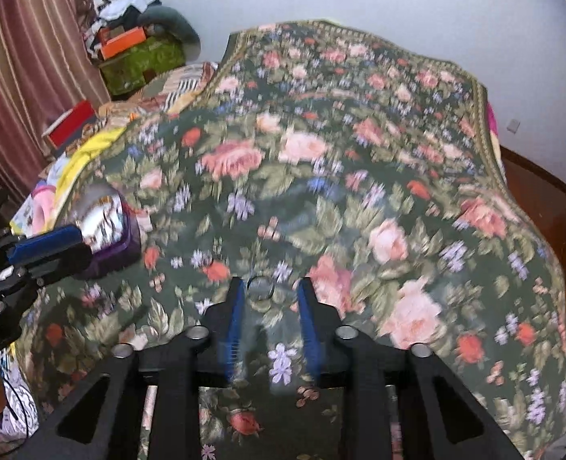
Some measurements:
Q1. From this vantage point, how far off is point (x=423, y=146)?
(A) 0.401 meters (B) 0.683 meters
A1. (A) 0.401 meters

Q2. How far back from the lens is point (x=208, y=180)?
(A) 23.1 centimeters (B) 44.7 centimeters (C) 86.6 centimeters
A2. (A) 23.1 centimeters

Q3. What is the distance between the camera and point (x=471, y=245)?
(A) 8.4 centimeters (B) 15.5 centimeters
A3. (B) 15.5 centimeters

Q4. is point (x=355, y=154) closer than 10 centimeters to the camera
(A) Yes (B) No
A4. (B) No

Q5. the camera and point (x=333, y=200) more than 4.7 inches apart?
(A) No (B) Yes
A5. (B) Yes

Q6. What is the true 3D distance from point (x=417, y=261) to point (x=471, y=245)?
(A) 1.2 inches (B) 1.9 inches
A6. (B) 1.9 inches

